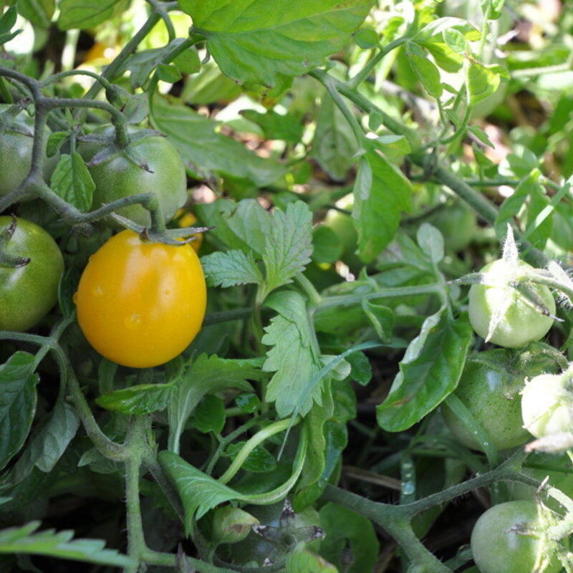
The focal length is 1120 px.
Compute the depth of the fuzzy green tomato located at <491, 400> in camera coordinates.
11.9 inches
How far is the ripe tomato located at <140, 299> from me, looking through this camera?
11.2 inches
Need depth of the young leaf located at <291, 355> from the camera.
11.8 inches
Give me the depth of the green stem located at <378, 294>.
12.9 inches
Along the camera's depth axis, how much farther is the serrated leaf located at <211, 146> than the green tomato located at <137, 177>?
2.5 inches
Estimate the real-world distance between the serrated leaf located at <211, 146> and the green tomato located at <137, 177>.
2.6 inches
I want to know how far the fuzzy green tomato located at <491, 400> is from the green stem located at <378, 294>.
1.8 inches
